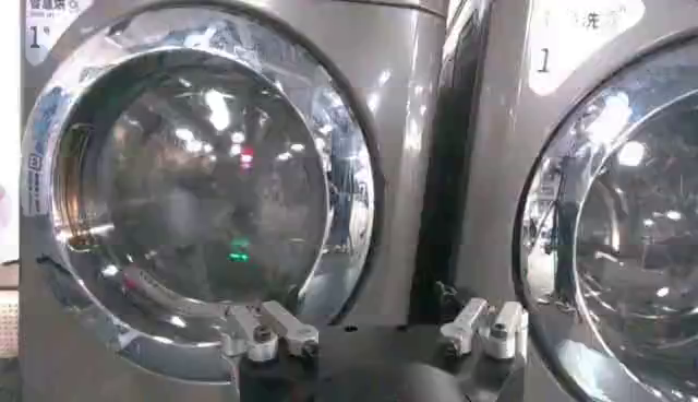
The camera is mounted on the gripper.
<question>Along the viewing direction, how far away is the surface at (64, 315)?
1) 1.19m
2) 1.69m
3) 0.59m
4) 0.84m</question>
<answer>3) 0.59m</answer>
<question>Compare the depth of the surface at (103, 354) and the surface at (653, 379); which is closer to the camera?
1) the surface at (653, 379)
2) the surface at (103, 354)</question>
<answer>1) the surface at (653, 379)</answer>
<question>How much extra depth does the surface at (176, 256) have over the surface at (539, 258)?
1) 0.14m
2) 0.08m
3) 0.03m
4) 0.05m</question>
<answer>2) 0.08m</answer>
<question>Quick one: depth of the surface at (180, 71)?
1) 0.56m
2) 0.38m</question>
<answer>1) 0.56m</answer>
